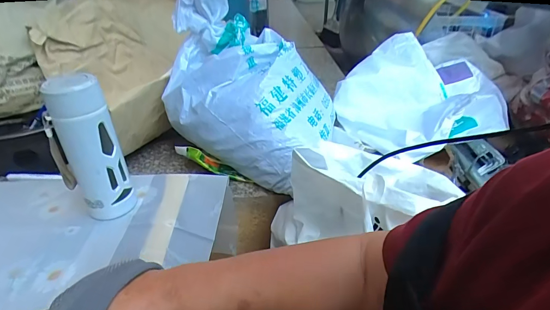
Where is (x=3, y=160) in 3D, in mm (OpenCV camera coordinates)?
(-618, 13, 771)

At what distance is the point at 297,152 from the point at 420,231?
242 mm

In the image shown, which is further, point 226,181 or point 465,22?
point 465,22

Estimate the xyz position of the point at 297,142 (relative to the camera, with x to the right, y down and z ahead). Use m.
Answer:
(0.044, -0.024, 0.662)

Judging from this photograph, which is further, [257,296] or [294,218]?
[294,218]

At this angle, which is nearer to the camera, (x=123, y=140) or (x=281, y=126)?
(x=281, y=126)

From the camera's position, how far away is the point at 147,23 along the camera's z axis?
94.1 centimetres

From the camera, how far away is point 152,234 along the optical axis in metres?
0.480

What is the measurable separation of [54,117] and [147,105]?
357mm

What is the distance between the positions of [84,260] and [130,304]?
19.7 cm

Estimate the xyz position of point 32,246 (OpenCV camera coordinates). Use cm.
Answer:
(-34.2, 12.9, 47.8)

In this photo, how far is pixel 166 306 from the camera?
0.303 metres

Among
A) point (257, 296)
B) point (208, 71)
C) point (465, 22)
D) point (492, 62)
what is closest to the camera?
point (257, 296)

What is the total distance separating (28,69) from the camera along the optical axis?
71.8 centimetres

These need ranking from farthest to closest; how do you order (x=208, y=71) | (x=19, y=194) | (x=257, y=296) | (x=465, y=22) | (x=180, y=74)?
(x=465, y=22) > (x=180, y=74) > (x=208, y=71) > (x=19, y=194) > (x=257, y=296)

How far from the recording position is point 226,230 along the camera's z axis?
70.8cm

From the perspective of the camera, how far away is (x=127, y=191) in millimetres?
522

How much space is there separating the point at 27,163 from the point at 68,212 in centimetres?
35.9

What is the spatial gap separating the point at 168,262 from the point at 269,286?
0.632 ft

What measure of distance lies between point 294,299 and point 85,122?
340mm

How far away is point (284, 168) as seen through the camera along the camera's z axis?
0.661 meters

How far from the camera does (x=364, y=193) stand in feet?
1.482

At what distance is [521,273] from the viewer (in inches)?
7.14
